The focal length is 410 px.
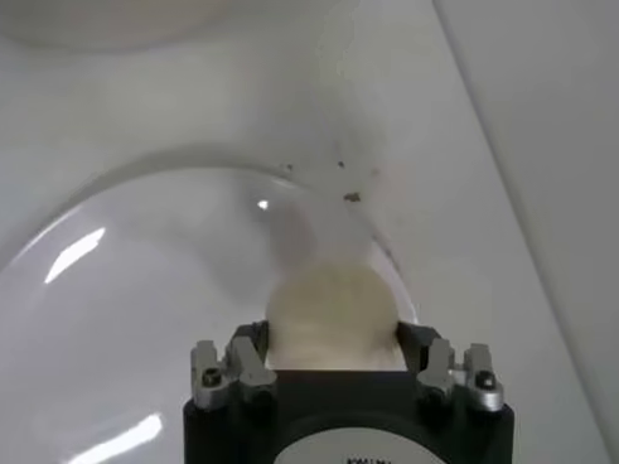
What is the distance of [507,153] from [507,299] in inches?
5.27

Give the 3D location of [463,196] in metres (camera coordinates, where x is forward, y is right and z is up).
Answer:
(0.376, 0.141, 0.033)

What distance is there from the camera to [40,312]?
269 mm

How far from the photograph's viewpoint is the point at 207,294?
30.5 centimetres

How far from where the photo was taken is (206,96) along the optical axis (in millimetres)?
331

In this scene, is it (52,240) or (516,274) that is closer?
(52,240)

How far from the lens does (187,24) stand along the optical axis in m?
0.335

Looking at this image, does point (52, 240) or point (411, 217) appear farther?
point (411, 217)

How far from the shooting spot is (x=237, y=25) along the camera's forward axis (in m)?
0.347

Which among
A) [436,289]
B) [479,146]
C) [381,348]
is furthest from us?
[479,146]

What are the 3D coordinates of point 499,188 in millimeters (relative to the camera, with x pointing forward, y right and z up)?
(387, 180, 41)

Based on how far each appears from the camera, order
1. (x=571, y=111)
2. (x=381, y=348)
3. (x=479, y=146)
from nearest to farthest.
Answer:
1. (x=381, y=348)
2. (x=571, y=111)
3. (x=479, y=146)

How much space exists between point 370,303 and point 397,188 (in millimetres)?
156

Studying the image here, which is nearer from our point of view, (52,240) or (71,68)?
(52,240)

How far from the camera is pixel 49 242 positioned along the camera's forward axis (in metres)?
0.268

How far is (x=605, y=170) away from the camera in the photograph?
0.294m

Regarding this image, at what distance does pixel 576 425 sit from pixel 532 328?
96 millimetres

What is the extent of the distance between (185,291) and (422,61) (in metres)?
0.296

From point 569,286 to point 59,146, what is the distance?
428 millimetres

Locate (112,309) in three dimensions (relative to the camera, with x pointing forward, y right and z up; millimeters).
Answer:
(285, -135, -53)

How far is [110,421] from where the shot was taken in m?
0.278

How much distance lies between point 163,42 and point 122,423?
0.934 feet

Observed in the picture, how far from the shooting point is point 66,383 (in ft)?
0.898
